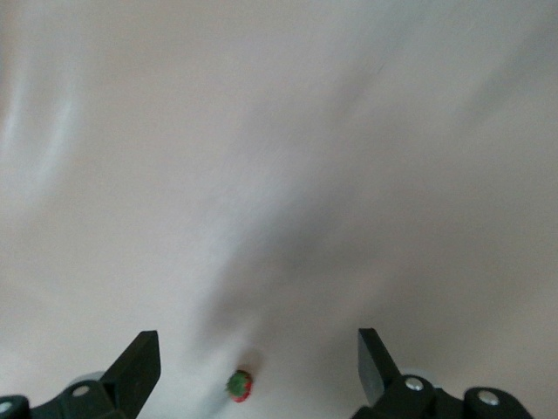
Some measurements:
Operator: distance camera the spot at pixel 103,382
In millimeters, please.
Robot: 112 mm
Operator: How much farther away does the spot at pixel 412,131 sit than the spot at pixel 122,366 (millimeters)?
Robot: 99 mm
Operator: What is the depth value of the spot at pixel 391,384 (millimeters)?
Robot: 106 mm
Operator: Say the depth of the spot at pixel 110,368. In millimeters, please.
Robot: 115 mm
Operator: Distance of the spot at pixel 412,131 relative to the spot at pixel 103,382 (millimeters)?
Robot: 211 mm
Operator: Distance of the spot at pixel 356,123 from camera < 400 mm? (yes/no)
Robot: Yes
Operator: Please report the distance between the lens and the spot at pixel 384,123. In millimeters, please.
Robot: 220 mm
